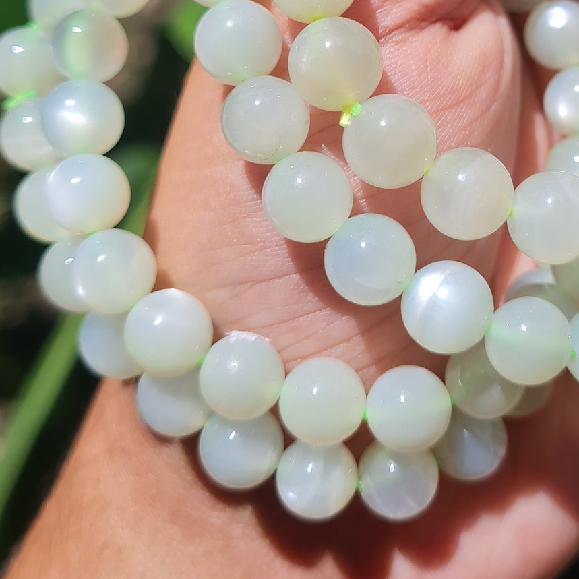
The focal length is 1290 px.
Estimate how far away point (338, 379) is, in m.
0.14
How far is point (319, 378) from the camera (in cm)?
14.1
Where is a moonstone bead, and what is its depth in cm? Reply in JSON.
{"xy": [553, 216], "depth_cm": 13.9}
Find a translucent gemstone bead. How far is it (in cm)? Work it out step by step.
Pixel: (334, 63)
Endpoints: (288, 64), (381, 63)
Apparent size = sqrt((381 - 288)^2 + (64 - 63)^2) = 93 px
Real size ≈ 1.0 cm
Depth = focal length * real size / apparent size = 1290 * 1.0 / 93 = 13.9 cm
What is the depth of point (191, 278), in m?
0.15
